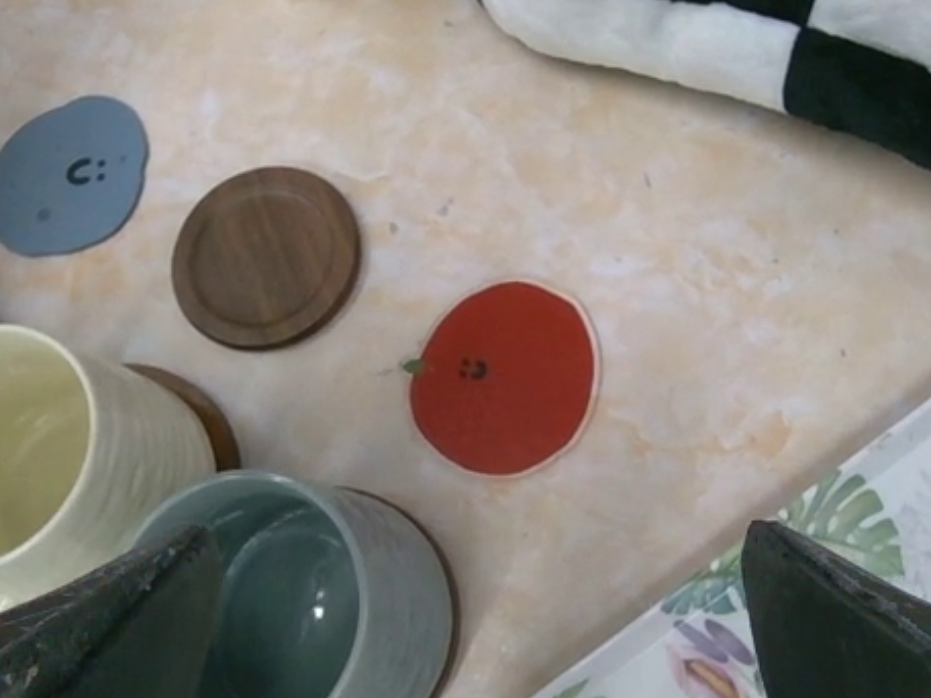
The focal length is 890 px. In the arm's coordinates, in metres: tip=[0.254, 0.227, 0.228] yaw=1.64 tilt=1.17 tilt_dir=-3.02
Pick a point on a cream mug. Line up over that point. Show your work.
Cream mug: pixel (60, 443)
Where the gripper would land: (562, 628)
Error right in the picture ≈ -0.216 m
Error up in the picture ≈ 0.079 m
Picture right, in the arm's axes = (cos(yaw), sin(yaw)) = (cos(1.64), sin(1.64)) = (-0.069, 0.998)
Picture up, in the arm's axes = (-sin(yaw), cos(yaw)) = (-0.998, -0.069)
Move = error right * picture right + error up * picture up = -0.216 * (-0.069, 0.998) + 0.079 * (-0.998, -0.069) = (-0.064, -0.221) m
New position = tip + move = (0.254, 0.227) + (-0.064, -0.221) = (0.190, 0.006) m
Length of the move = sqrt((-0.064)^2 + (-0.221)^2) = 0.230 m
Lined up to begin with (within 0.02 m)? 0.230 >= 0.02, so no
